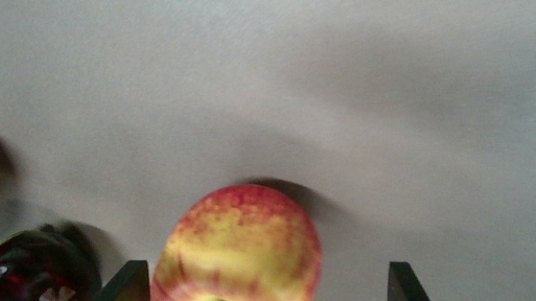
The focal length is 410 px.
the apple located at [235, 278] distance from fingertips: 28 millimeters.
